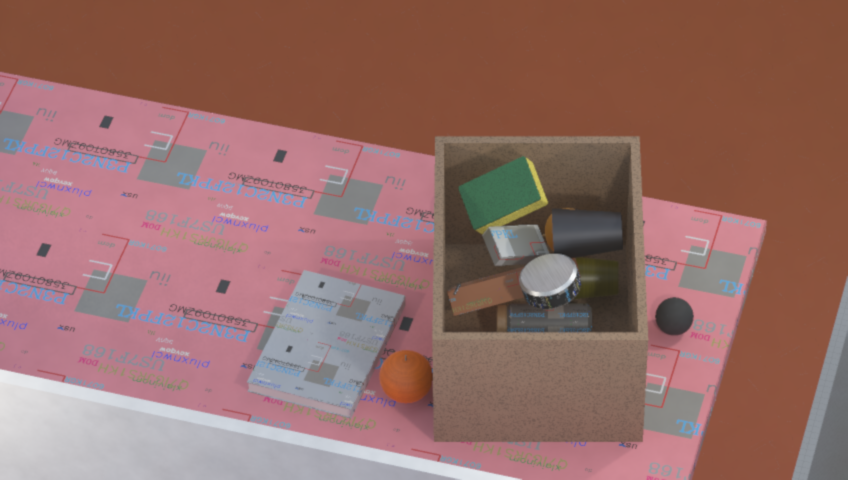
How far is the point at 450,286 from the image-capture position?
5299 mm

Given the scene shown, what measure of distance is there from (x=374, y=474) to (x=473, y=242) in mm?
899

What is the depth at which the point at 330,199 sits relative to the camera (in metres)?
5.430

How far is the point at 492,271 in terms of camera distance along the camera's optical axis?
17.450 feet

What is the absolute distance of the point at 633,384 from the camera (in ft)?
16.401

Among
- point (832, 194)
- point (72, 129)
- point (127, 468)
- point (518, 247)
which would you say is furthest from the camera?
point (832, 194)

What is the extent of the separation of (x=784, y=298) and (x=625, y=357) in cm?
133.4

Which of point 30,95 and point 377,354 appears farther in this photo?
point 30,95

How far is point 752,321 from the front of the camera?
620.6 centimetres

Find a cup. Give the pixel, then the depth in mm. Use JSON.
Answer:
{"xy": [586, 232], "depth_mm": 5108}

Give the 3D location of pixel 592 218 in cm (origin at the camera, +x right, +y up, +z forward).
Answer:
(24.3, 3.1, 511.5)

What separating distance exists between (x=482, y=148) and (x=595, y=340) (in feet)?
1.369

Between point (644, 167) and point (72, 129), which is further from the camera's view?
point (644, 167)

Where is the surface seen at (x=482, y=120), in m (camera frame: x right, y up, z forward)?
(0.108, 0.221, 6.556)

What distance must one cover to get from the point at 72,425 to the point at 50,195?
0.888m

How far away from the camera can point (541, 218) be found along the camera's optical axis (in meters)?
5.314

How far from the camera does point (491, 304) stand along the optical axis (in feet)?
16.908

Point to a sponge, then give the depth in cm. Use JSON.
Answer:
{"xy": [503, 195], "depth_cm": 512.9}

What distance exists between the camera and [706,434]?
602.9 centimetres
